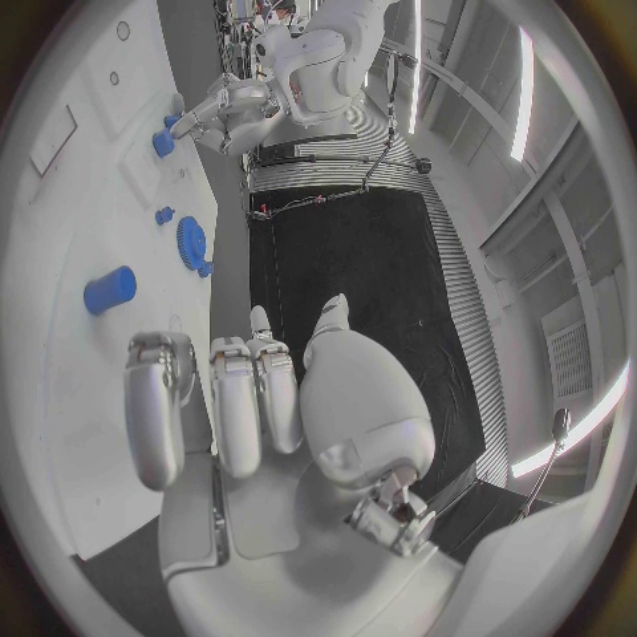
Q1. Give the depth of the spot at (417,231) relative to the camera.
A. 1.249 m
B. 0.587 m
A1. A

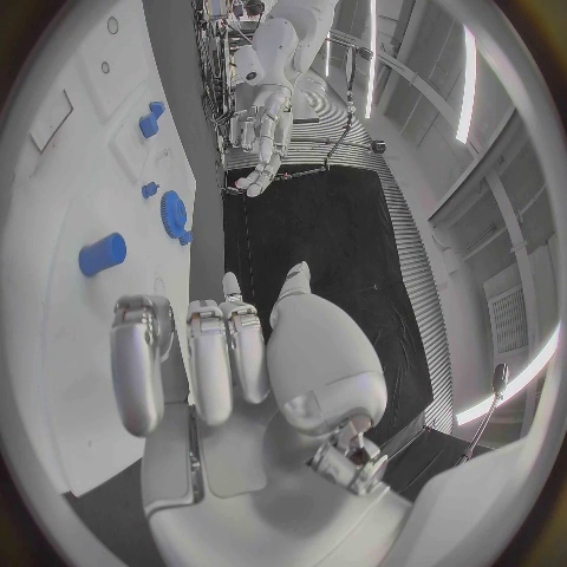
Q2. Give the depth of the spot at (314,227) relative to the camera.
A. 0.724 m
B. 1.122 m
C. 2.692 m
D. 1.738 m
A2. B

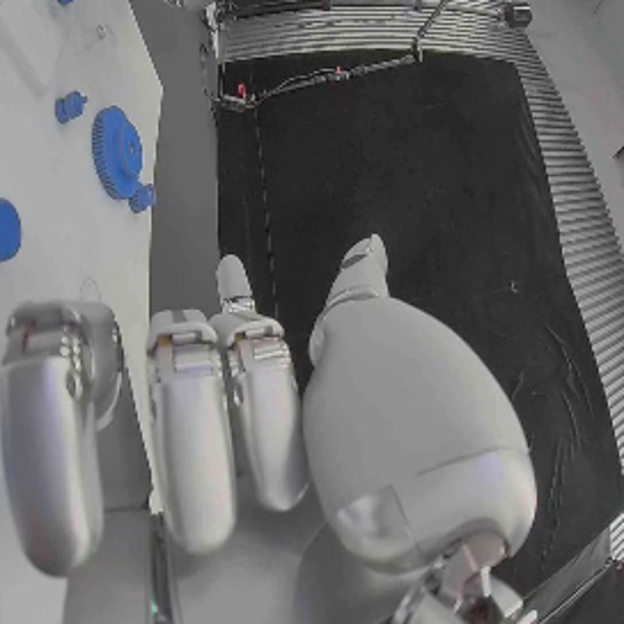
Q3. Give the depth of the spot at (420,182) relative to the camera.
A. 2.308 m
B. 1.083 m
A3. B

